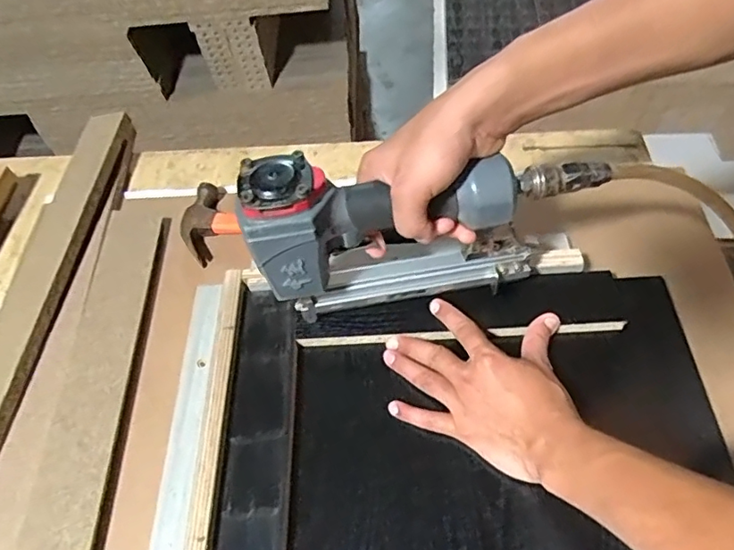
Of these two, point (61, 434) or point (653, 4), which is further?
point (61, 434)

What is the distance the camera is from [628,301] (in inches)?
20.06

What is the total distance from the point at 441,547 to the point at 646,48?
371 millimetres

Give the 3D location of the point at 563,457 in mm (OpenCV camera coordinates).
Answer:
(135, 125, 371)

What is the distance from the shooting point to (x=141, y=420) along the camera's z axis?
494 millimetres

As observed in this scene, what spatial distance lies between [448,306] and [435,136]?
0.180 meters

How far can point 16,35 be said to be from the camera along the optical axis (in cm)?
102.3

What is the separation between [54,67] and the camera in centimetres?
107.1

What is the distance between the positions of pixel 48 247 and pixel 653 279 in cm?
64.7

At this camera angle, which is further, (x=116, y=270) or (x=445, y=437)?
(x=116, y=270)

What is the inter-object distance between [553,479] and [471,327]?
13.4 centimetres

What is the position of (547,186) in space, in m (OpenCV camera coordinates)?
(0.133, -0.065, 0.400)

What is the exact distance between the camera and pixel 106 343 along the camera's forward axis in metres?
0.519

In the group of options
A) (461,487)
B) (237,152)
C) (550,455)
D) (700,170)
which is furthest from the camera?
(700,170)

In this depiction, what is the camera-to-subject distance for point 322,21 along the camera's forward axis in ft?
3.978

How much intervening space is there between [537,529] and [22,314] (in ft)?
1.760

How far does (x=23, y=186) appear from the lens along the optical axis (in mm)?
680

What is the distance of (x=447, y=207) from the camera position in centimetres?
39.6

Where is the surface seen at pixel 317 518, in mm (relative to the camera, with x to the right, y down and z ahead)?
(-38, 189, 421)

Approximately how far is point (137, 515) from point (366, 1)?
218.9 cm

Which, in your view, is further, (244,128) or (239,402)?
(244,128)

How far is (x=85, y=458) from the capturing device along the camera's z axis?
0.466 meters

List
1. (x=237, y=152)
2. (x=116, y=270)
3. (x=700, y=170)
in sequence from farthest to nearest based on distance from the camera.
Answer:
(x=700, y=170)
(x=237, y=152)
(x=116, y=270)
